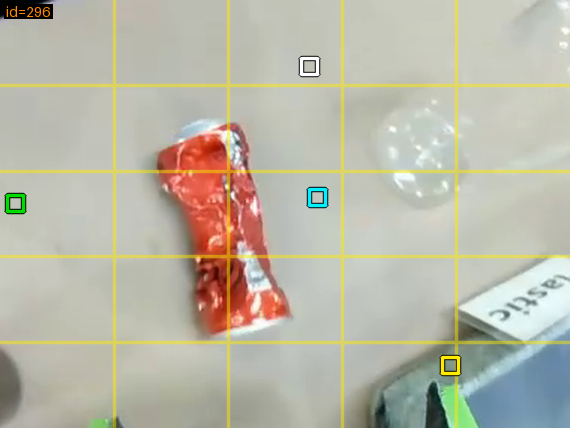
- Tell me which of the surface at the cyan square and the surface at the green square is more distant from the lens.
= surface at the cyan square
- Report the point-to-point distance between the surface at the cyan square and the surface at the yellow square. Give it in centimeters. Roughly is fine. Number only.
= 14
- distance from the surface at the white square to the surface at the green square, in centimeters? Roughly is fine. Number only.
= 23
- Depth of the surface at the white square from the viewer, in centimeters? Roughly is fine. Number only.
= 39
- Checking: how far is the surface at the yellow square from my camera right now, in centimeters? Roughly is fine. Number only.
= 33
